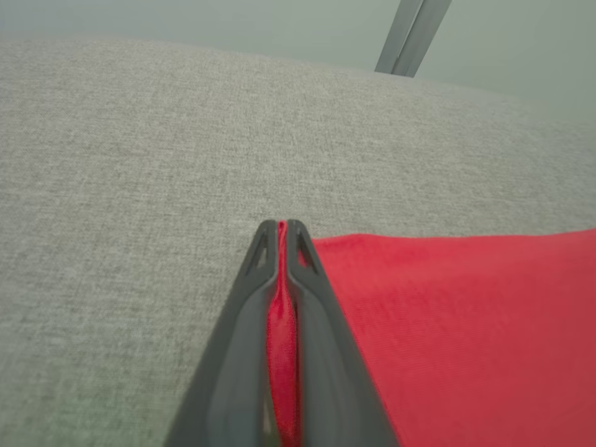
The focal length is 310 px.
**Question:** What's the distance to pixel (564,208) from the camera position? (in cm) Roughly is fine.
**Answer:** ~16 centimeters

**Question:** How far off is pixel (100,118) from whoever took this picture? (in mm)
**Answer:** ~136 millimeters

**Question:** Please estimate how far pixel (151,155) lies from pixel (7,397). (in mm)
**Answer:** ~96 millimeters

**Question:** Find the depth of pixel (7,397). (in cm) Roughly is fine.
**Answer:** ~7 centimeters

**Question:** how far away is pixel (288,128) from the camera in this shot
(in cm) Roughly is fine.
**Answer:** ~16 centimeters

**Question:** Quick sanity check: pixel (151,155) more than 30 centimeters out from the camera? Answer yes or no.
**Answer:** no

